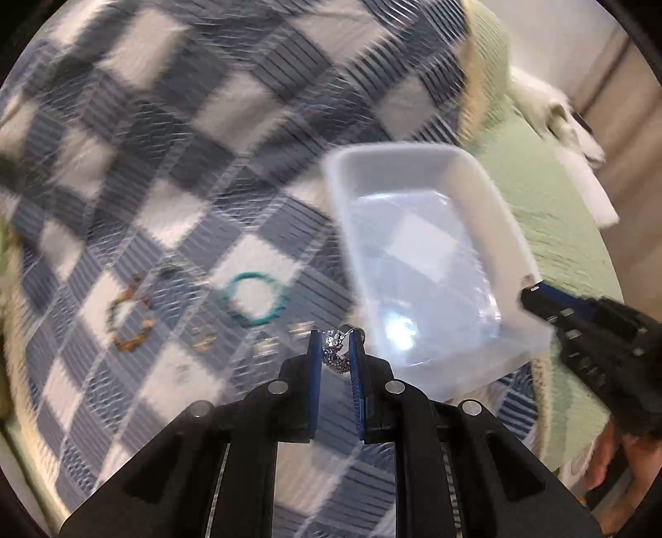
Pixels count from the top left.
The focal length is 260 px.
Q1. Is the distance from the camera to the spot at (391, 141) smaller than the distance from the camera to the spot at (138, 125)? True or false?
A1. False.

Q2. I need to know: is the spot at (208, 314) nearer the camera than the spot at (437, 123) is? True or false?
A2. True.

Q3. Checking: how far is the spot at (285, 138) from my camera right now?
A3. 0.261 m.

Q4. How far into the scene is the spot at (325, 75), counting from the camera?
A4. 0.215 m.

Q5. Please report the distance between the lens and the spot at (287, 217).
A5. 0.300 m.

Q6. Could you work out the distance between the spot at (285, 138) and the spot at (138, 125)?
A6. 0.173 m.

